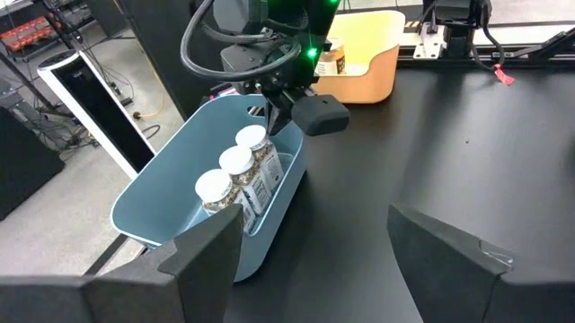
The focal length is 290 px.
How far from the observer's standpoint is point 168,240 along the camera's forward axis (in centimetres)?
43.3

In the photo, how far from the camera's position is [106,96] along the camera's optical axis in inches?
46.71

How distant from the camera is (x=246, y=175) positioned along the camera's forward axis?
0.39 metres

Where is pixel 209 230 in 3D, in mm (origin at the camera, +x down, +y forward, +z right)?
(18, 80, -22)

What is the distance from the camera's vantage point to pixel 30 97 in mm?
2930

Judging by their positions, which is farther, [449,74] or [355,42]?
[355,42]

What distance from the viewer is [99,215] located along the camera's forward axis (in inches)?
72.83

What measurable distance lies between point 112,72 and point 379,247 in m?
4.26

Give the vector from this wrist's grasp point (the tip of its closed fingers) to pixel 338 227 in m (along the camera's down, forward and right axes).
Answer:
(0.070, 0.299, 0.057)

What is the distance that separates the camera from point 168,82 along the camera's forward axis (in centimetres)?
165.3

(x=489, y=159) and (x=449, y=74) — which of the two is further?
(x=449, y=74)

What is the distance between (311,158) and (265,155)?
0.402 ft

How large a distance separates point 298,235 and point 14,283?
0.39 metres

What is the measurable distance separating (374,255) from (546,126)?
1.155 feet

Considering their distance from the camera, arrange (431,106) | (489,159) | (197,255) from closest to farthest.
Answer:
(197,255) → (489,159) → (431,106)

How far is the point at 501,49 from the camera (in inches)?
22.28

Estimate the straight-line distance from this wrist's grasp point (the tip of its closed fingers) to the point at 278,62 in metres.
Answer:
0.22

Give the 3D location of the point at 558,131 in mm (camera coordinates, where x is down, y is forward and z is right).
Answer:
(-50, 439, 409)

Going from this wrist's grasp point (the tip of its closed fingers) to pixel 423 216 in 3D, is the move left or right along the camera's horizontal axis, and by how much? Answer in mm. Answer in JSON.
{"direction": "right", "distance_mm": 32}

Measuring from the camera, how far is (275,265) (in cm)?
39.1

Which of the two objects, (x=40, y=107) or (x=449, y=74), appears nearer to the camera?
(x=449, y=74)

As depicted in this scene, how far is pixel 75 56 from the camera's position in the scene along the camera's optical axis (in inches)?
41.82

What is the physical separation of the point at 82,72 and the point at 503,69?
132.6 cm

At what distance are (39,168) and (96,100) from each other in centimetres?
158.1

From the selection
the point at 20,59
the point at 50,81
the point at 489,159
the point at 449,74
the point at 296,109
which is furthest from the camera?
the point at 20,59

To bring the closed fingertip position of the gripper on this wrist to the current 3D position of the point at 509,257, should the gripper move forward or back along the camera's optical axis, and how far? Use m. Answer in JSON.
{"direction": "back", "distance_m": 0.044}

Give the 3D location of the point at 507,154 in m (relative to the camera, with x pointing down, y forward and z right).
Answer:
(-0.014, 0.431, 0.325)
